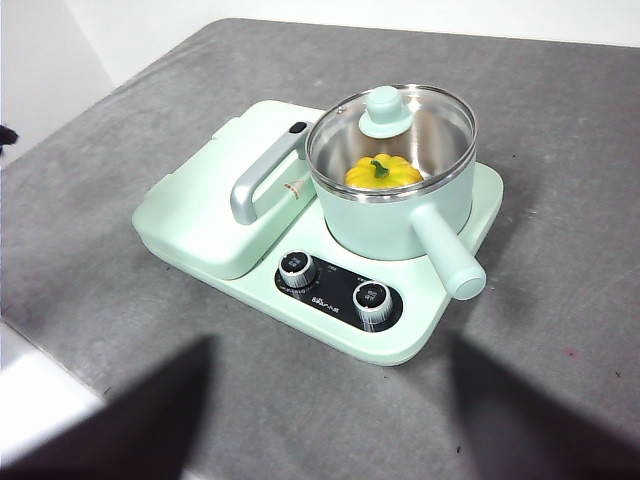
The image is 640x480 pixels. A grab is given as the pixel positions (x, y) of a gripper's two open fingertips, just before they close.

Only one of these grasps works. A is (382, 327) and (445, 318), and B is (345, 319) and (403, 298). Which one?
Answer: B

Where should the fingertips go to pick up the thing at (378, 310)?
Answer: [[344, 310], [403, 299]]

